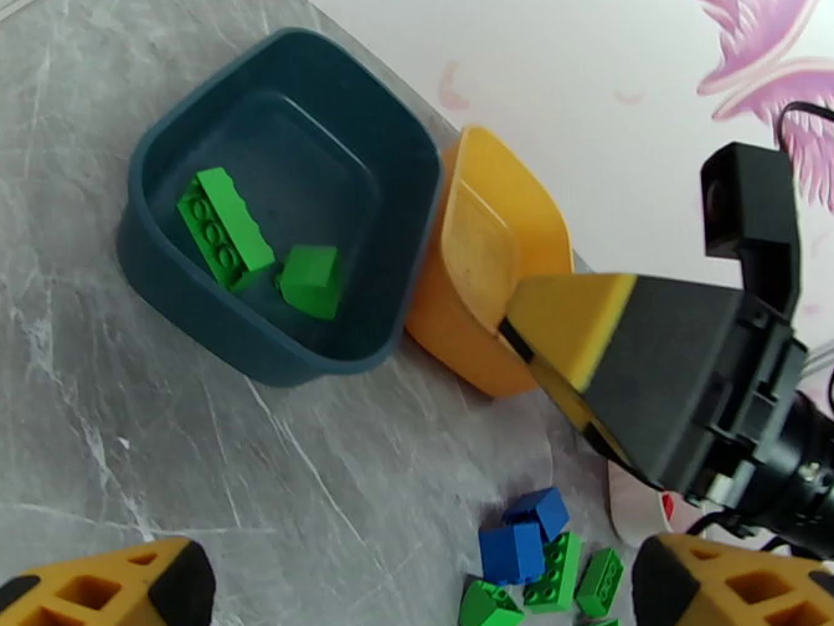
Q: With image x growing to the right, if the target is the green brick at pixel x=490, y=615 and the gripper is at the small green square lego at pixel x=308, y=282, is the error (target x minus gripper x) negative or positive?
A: positive
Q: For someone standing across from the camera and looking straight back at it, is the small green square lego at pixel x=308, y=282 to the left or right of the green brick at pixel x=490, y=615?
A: right
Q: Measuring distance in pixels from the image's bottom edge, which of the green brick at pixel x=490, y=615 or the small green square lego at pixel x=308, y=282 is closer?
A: the green brick
